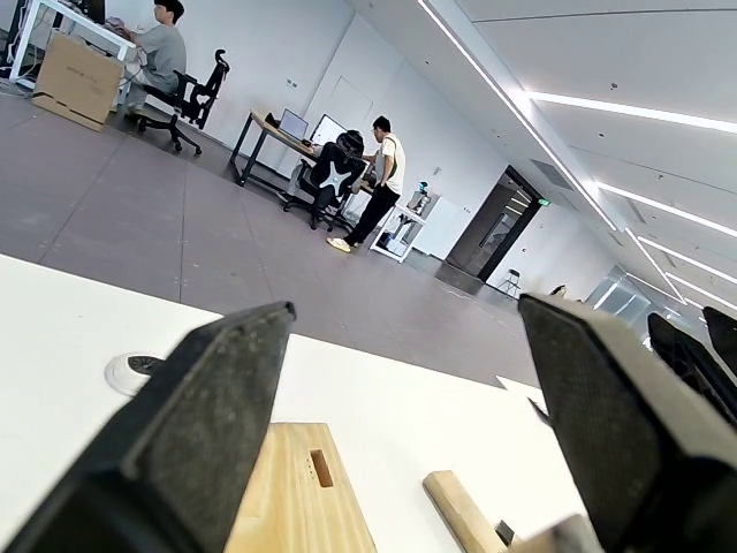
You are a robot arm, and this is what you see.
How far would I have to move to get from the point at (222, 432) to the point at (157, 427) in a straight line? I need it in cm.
1.6 centimeters.
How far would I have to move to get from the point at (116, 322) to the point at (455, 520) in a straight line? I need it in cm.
37.7 centimeters.
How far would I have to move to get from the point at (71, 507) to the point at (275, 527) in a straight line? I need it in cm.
21.6 centimeters.
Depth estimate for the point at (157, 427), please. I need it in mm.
53 millimeters.
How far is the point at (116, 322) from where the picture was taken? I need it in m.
0.329 meters.
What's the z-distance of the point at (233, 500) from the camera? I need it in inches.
2.7 inches.
